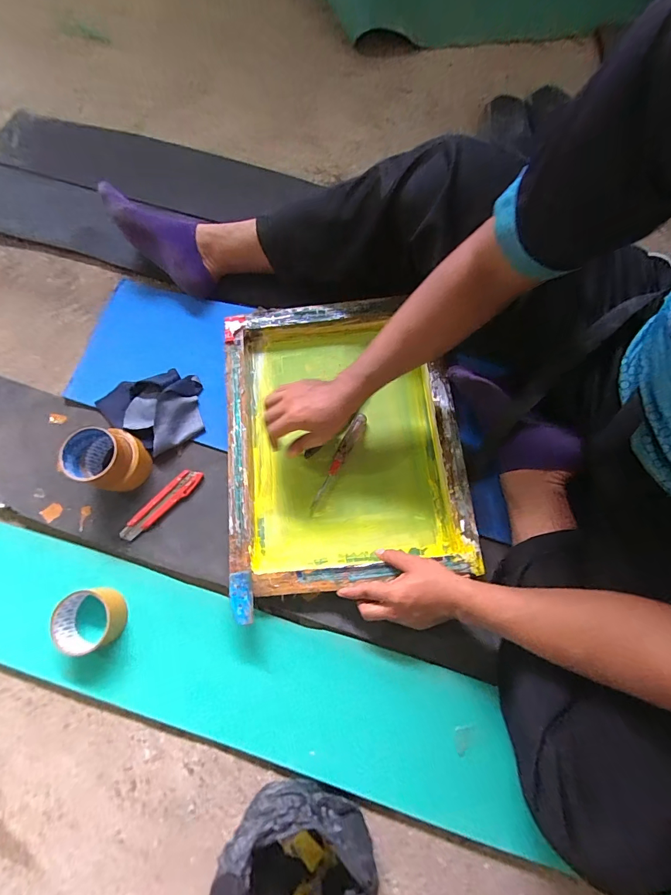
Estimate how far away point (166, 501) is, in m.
0.61
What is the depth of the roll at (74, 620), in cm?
56.9
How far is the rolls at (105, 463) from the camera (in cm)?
60.6
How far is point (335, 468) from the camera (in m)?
0.61
